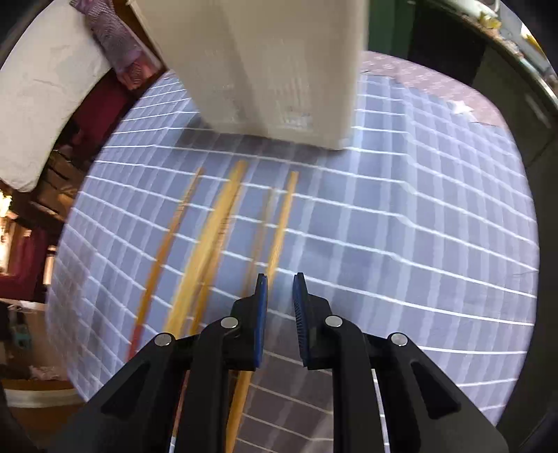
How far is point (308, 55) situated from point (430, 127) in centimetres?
15.3

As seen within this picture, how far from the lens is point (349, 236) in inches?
5.37

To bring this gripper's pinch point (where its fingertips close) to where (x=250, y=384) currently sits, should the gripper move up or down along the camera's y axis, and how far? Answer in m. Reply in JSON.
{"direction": "down", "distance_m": 0.066}

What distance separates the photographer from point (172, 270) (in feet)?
0.496

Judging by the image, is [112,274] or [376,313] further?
[112,274]

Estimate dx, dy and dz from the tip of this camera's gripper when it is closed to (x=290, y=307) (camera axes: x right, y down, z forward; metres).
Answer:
(0.007, 0.012, 0.000)

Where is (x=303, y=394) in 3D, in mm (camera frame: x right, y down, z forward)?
(17, 106, 108)

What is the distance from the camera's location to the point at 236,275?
0.465 feet

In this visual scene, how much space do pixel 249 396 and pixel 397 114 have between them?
0.266m

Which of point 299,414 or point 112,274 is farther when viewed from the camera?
point 112,274

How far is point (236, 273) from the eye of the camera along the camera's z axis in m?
0.142

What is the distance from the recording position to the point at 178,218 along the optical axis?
6.50 inches

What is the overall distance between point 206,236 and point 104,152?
26.8cm

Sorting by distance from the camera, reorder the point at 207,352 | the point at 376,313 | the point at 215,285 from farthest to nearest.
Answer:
1. the point at 215,285
2. the point at 376,313
3. the point at 207,352

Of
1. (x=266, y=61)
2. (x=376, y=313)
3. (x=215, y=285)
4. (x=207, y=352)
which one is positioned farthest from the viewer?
(x=215, y=285)

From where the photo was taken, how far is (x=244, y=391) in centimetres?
11.4

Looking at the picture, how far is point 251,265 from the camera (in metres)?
0.142

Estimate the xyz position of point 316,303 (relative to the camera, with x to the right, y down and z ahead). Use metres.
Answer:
(0.018, 0.034, 0.095)

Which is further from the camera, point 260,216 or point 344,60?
point 260,216

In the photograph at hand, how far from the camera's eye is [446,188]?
0.134 meters

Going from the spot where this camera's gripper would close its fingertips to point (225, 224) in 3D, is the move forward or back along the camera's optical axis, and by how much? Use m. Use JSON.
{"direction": "forward", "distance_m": 0.026}

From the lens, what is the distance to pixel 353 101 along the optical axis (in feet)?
0.355

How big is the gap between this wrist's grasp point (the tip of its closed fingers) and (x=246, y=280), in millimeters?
24

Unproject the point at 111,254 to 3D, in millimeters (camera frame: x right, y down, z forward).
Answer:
(-169, 25, 169)

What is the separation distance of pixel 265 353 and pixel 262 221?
0.296 ft

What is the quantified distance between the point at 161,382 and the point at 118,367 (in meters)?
0.162

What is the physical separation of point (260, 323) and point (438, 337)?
12.4cm
